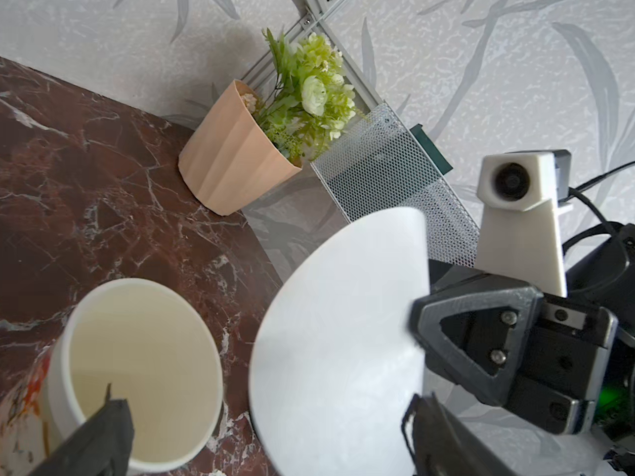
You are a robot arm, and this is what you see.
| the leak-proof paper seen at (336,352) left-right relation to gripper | Right |
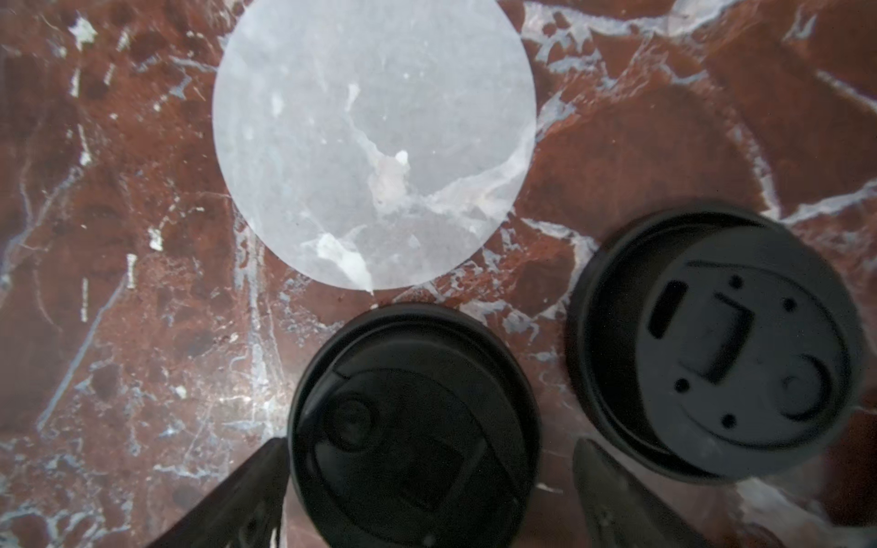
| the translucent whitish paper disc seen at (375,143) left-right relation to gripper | Left |
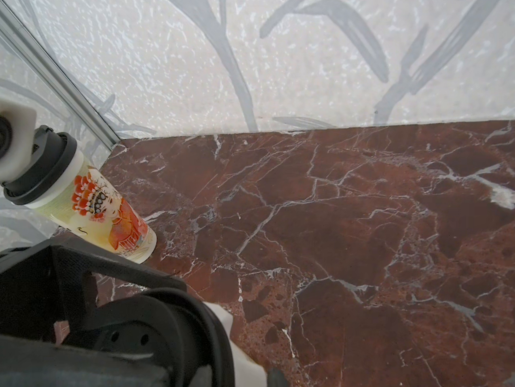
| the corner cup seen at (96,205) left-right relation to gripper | Left |
